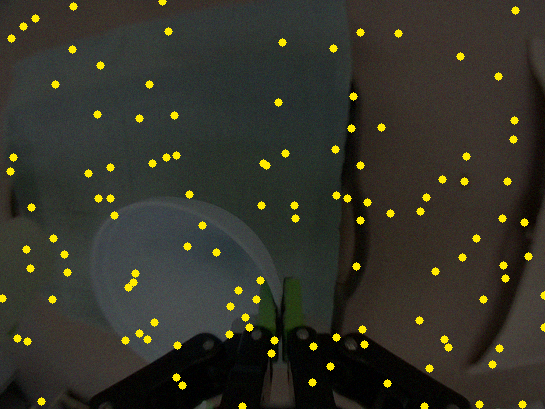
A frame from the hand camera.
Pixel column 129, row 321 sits 18 cm from the camera.
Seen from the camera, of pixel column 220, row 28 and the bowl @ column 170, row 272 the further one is pixel column 220, row 28.
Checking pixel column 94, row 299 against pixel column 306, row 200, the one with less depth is pixel column 306, row 200.
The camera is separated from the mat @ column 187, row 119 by 25 cm.
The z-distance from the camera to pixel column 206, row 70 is 22 cm.
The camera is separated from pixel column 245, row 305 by 17 cm.
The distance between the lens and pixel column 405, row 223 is 25 cm.
